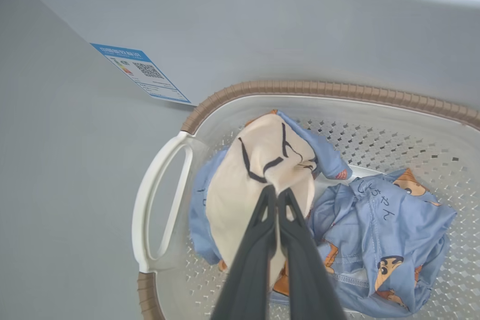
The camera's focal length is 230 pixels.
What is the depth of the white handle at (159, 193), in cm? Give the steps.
True size: about 10.3 cm
Opposite edges: (139, 269), (175, 136)
Size in the image = sqrt((175 - 139)^2 + (269 - 136)^2) = 138 px
Depth = focal length * true size / size in the image = 230 * 10.3 / 138 = 17.2 cm
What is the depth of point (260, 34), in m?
0.154
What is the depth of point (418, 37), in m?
0.126
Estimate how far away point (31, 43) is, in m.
0.410
